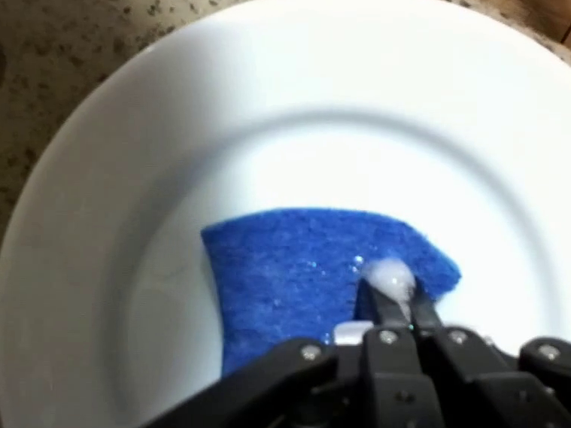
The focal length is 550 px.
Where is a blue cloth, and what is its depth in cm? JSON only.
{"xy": [284, 282], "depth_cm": 17.3}
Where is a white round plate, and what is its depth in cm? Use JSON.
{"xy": [330, 49], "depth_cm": 16.6}
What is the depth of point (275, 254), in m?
0.173
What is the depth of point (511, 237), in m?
0.179
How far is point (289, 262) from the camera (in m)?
0.172
